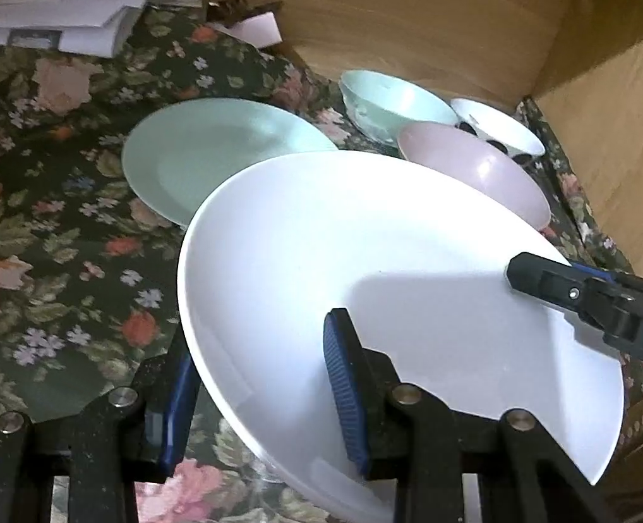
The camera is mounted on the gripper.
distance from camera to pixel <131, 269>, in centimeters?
21.7 cm
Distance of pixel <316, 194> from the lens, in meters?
0.171 m
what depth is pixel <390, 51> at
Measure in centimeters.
44.7 cm
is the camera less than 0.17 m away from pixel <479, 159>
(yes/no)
no
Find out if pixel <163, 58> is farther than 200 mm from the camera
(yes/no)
yes
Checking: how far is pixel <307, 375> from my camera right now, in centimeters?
12.2 cm
